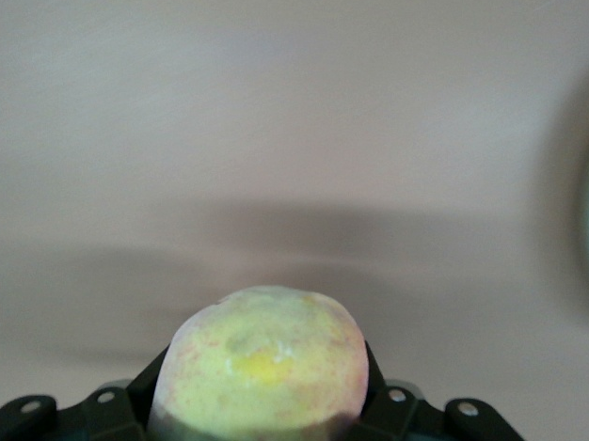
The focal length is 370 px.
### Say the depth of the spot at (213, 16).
around 7.9 inches

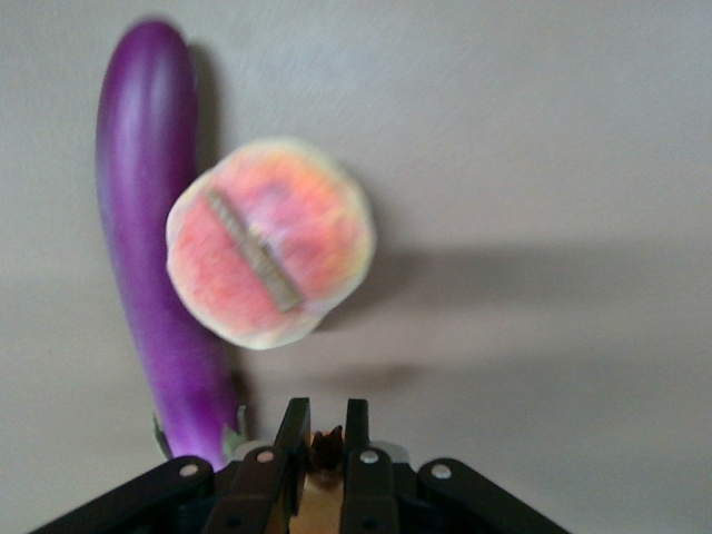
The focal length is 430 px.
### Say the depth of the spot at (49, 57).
around 7.9 inches

